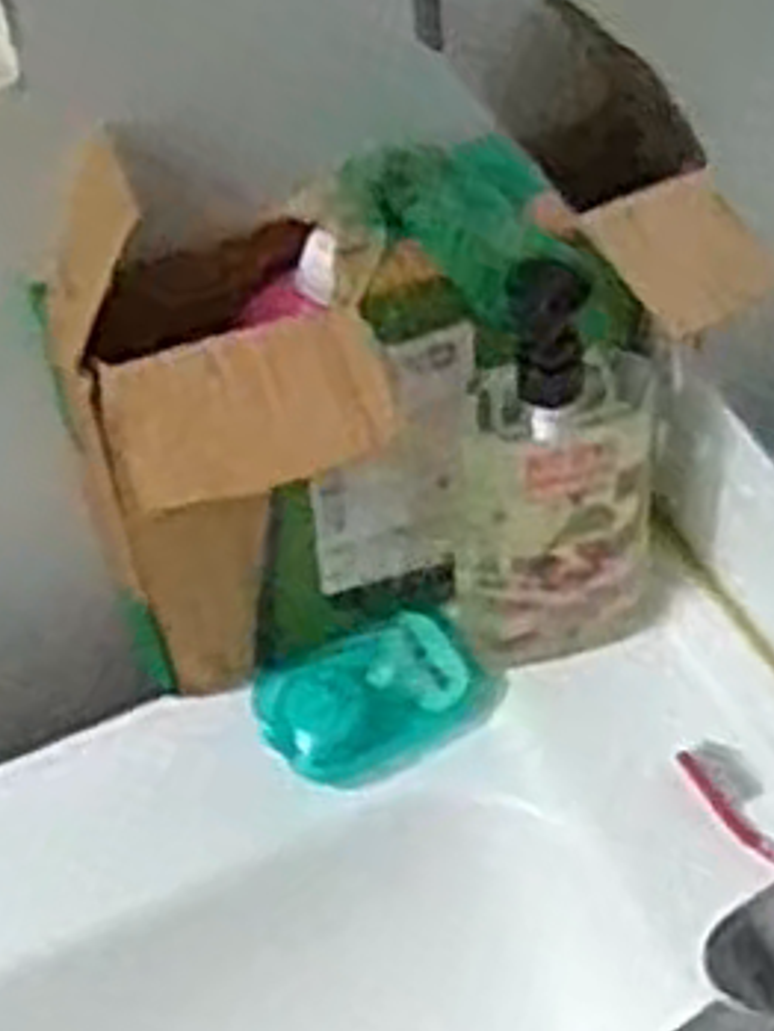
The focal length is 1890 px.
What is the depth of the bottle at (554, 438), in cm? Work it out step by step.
Edge pixels: (562, 257), (541, 665)
Physical span ≈ 17.2 cm
Span in pixels = √((562 − 541)² + (665 − 257)²) = 409 px
Depth = focal length × physical span ÷ span in pixels = 1890 × 17.2 ÷ 409 = 79.5 cm
